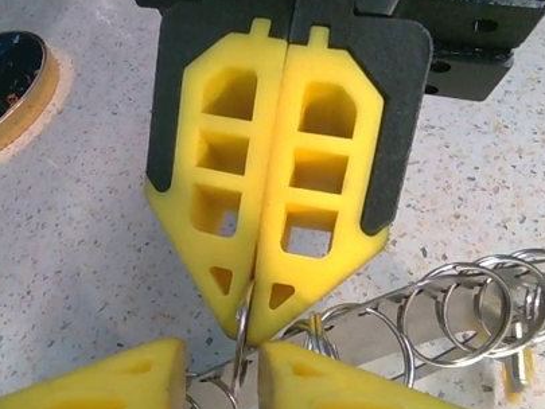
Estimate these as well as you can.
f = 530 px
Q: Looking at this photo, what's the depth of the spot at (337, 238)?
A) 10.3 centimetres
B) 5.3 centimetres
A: A) 10.3 centimetres
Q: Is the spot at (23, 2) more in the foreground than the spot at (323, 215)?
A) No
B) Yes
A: A) No
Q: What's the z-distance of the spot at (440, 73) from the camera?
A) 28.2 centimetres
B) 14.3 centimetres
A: B) 14.3 centimetres
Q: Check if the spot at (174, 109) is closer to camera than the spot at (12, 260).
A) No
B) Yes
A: B) Yes
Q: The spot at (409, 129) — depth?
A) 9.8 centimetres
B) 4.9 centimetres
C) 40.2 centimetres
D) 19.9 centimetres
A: A) 9.8 centimetres
